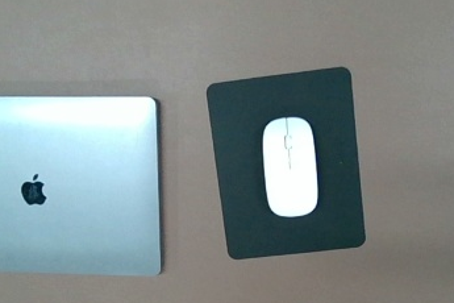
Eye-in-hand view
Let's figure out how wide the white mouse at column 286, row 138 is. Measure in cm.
Maybe 5.9 cm.
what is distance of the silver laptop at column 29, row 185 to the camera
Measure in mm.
I'd say 605 mm.
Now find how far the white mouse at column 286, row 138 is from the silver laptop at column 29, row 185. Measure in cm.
I get 30.9 cm.
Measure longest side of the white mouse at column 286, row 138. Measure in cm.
It comes to about 11.2 cm.
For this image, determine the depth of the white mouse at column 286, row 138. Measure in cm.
Estimated at 56.9 cm.
